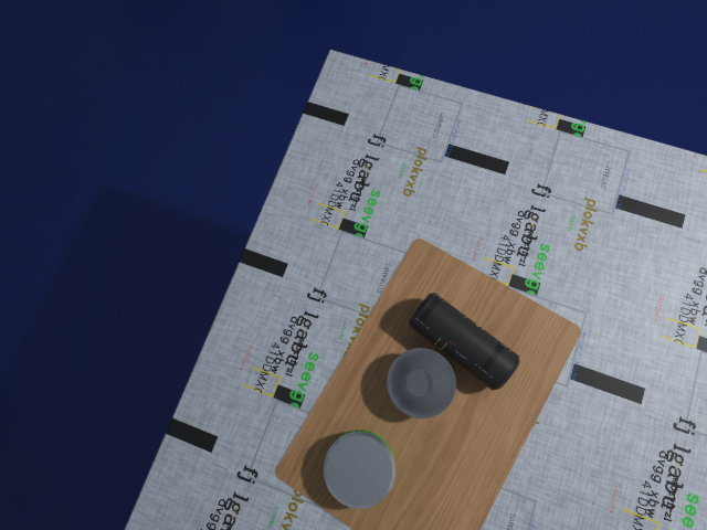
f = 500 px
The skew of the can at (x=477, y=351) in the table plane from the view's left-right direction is 39°.
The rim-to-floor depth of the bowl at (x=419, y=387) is 3.2 centimeters.
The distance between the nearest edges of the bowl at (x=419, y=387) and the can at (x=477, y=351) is 0.6 centimeters.
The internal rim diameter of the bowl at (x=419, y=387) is 8.0 centimeters.
